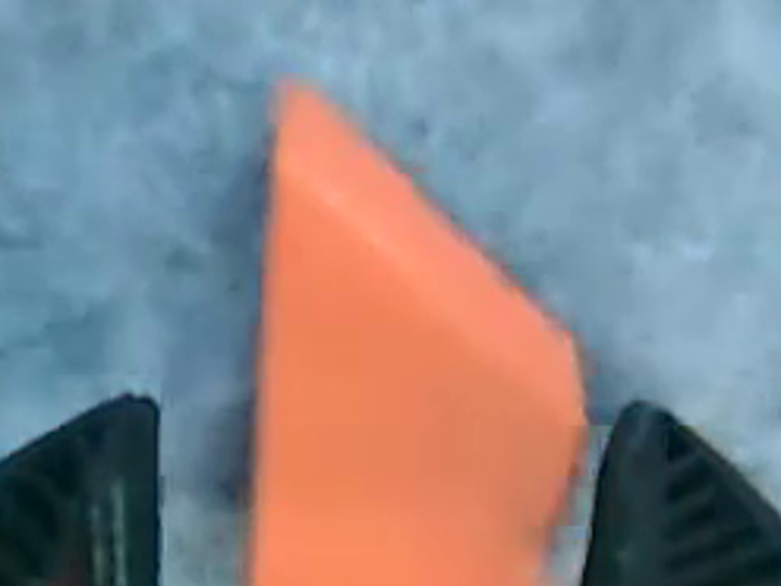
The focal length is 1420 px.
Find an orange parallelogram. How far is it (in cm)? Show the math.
Location: (417, 426)
Opposite edges: (260, 408), (583, 427)
Size in the image = sqrt((583 - 260)**2 + (427 - 408)**2) = 324 px
Real size ~ 2.6 cm
Distance = focal length * real size / size in the image = 1420 * 2.6 / 324 = 11.4 cm
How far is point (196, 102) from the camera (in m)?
0.11
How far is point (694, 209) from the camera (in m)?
0.11
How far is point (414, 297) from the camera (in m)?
0.11
